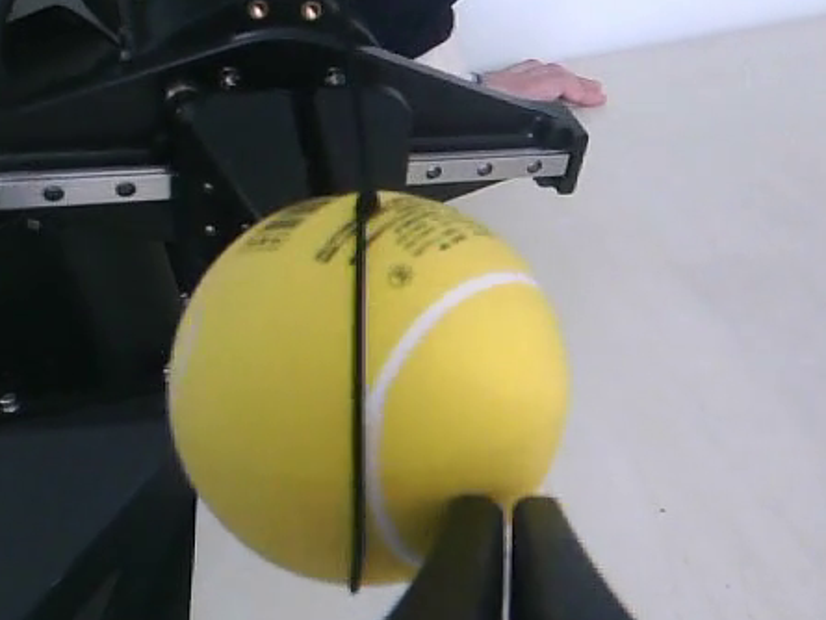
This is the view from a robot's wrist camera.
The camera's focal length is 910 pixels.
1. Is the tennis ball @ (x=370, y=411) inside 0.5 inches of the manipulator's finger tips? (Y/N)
N
